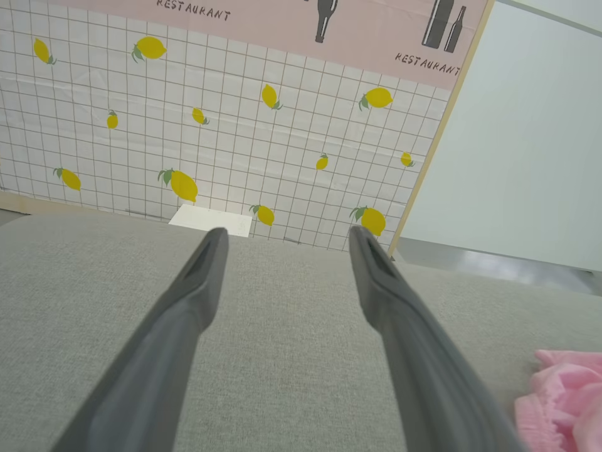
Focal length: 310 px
From the lens, the spot at pixel (206, 130) is about 80.4 cm away.
The distance from the camera to the spot at pixel (159, 338) is 6.7 cm.
In camera coordinates, the spot at pixel (241, 84) has a depth of 75.6 cm.
Of the spot at pixel (409, 399) and the spot at pixel (192, 139), the camera is farther from the spot at pixel (192, 139).
Measured from the camera, the spot at pixel (584, 285) sits behind the spot at pixel (283, 234) by 34.6 cm.
The vector from the spot at pixel (409, 399) to the spot at pixel (206, 130) has a length of 84.4 cm.
The distance from the spot at pixel (584, 285) to the spot at pixel (241, 84) is 155.5 cm.
